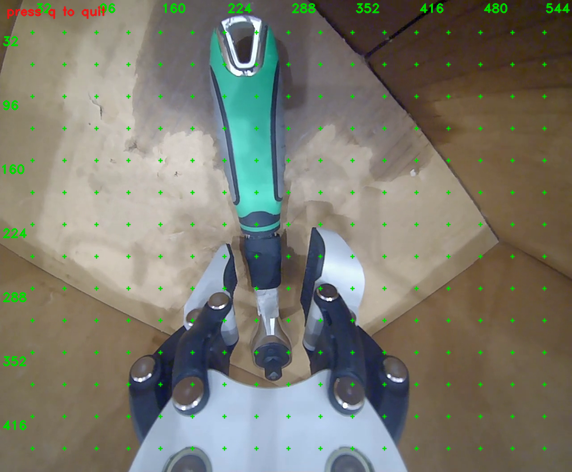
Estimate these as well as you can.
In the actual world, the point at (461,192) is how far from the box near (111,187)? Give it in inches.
8.0
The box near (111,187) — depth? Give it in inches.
4.6
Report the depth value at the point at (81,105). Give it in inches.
3.8
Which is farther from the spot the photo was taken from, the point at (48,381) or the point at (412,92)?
point at (48,381)
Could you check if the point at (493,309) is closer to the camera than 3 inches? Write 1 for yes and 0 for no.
0
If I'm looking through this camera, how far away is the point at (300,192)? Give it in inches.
4.7
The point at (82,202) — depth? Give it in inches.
4.7
